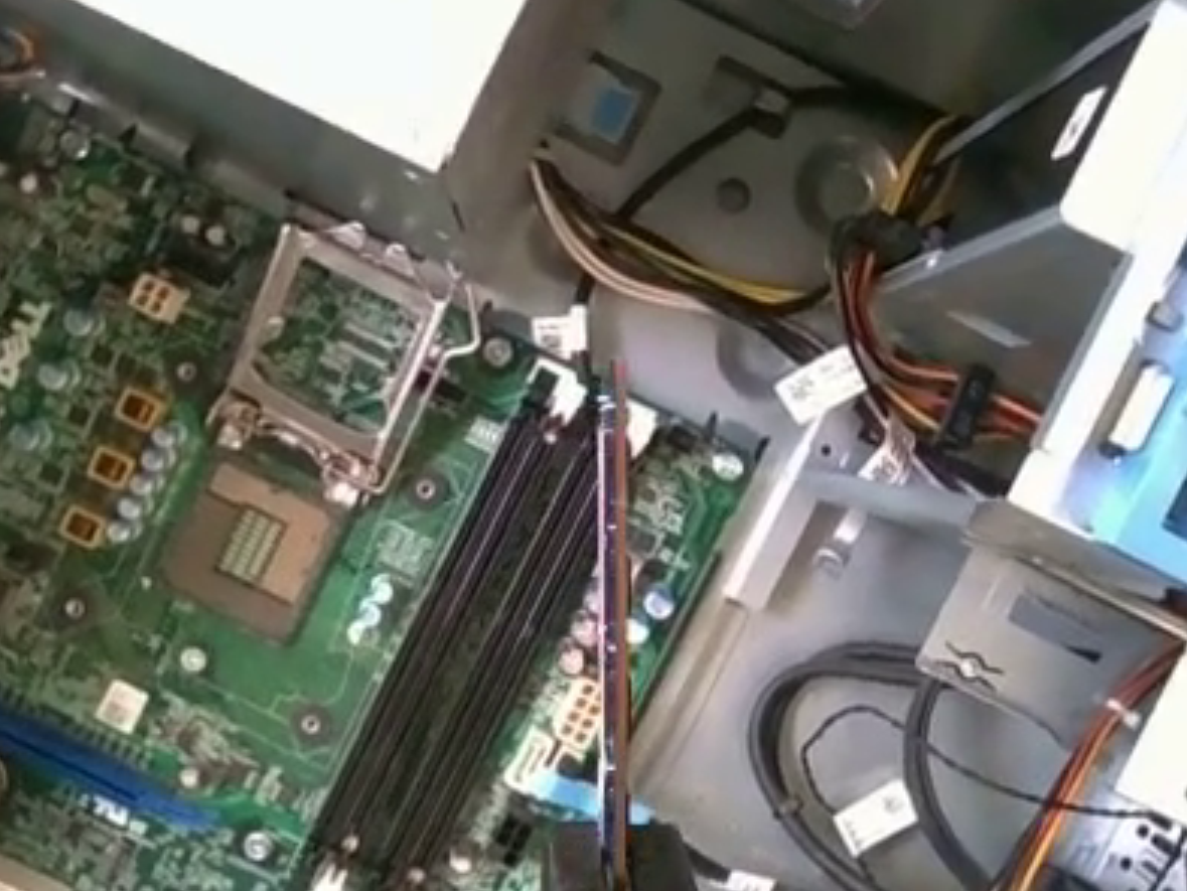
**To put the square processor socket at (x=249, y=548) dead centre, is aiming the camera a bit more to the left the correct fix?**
Yes.

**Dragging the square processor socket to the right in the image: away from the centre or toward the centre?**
Toward the centre.

